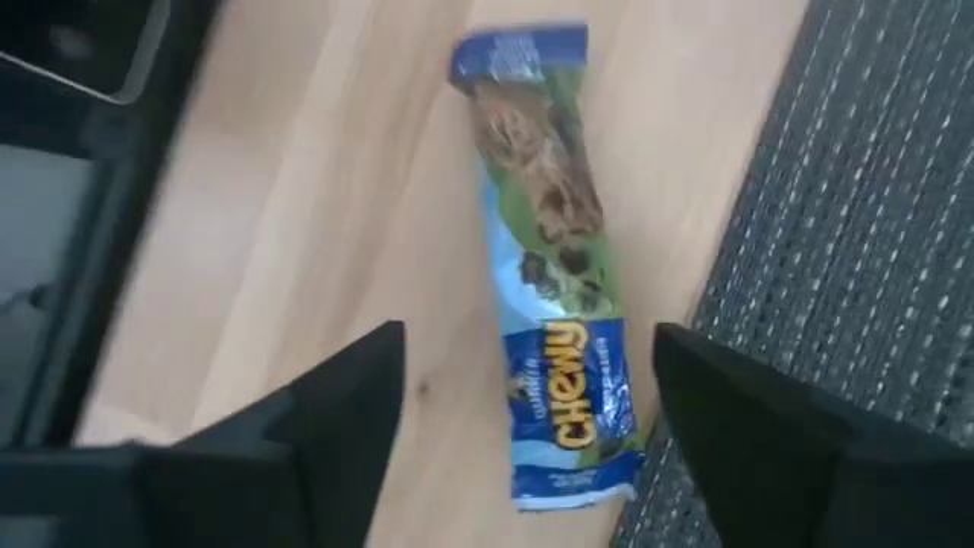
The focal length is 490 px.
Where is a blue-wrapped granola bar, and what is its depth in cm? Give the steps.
Position in the image: (556, 289)
Edge pixels: (492, 274), (611, 258)
Size in the image = √((611 - 492)² + (274 - 258)²) = 120 px
True size ≈ 3.2 cm
Depth = focal length × true size / size in the image = 490 × 3.2 / 120 = 13.1 cm
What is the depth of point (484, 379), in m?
0.15
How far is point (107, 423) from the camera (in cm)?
17.9
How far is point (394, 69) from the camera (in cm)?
16.5
